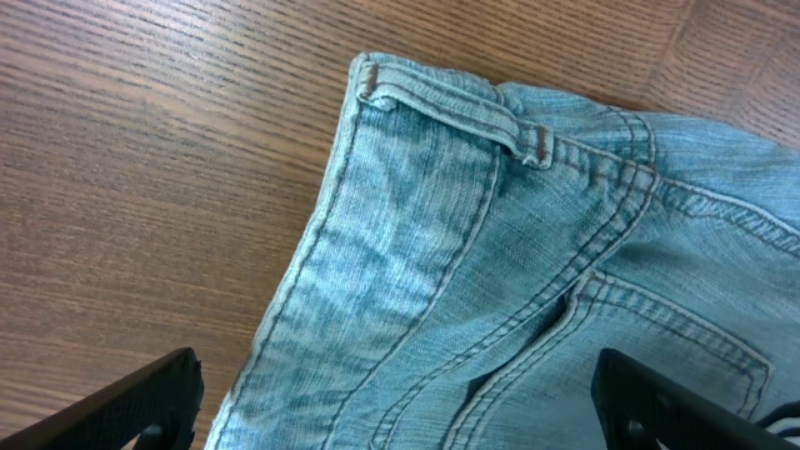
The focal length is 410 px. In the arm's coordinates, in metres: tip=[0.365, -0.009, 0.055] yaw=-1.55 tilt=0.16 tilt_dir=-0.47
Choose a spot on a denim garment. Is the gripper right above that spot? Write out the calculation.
Denim garment: at (651, 270)
Spot straight below the gripper: (390, 296)
Gap right in the picture ≈ 0.098 m
Gap up in the picture ≈ 0.000 m
Picture right, in the arm's axes = (cos(yaw), sin(yaw)) = (cos(-1.55), sin(-1.55)) = (0.021, -1.000)
Picture up, in the arm's axes = (-sin(yaw), cos(yaw)) = (1.000, 0.021)
Move = gap right · picture right + gap up · picture up = 0.098 · (0.021, -1.000) + 0.000 · (1.000, 0.021) = (0.002, -0.098) m
Goal = tip + move = (0.365, -0.009) + (0.002, -0.098) = (0.367, -0.107) m
Distance to move = √(0.002² + (-0.098)²) = 0.098 m
Lined up (within 0.02 m)? 0.098 ≥ 0.02, so no
